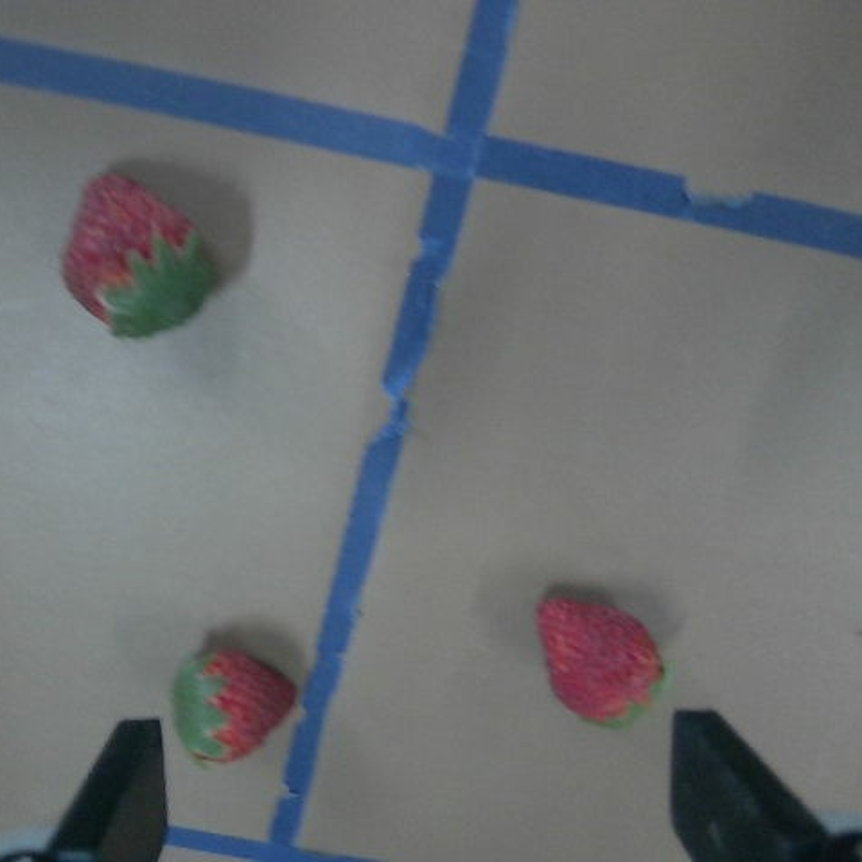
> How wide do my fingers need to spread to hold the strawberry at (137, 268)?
33 mm.
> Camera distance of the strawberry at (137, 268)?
178 mm.
